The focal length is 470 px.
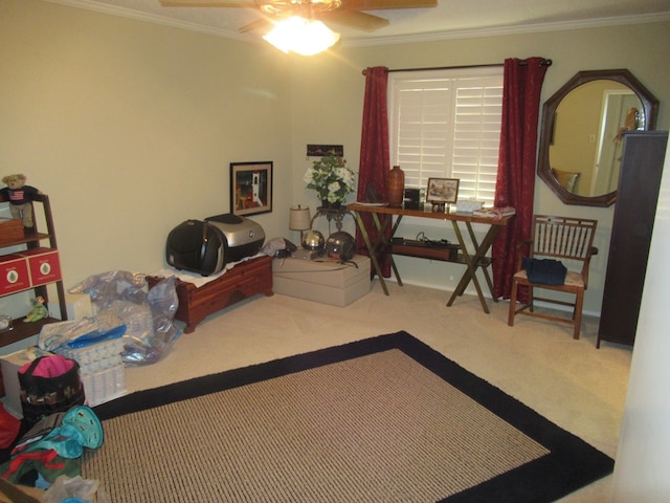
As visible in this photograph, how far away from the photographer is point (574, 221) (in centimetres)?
398

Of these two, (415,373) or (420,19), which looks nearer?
(415,373)

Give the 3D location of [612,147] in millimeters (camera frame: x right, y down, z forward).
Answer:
(2229, -835, 3768)

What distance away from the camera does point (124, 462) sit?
225cm

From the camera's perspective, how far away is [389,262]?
4887 millimetres

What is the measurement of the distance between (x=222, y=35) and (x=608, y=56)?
127 inches

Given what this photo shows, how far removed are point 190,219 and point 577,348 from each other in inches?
131

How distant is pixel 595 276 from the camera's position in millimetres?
4070

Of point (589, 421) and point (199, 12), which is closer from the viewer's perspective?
point (589, 421)

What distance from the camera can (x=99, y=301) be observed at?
3.45 m

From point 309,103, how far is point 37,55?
2.65m

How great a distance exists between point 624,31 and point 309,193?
3.19 m

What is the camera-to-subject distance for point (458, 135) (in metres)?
4.40

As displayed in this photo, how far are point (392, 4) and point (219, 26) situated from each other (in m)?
2.28

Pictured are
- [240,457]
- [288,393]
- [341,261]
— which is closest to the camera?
[240,457]

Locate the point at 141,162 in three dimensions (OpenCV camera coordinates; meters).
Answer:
(-1.54, -0.70, 3.74)

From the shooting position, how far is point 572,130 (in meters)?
3.92

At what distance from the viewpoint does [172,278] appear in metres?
3.73

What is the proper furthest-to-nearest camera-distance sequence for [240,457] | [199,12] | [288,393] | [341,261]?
[341,261]
[199,12]
[288,393]
[240,457]

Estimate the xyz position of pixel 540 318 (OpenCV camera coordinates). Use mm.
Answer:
(1715, 554, 3918)

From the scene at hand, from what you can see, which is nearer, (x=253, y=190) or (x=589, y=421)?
(x=589, y=421)

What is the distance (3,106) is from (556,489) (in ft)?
12.1

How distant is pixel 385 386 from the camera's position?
9.67 feet
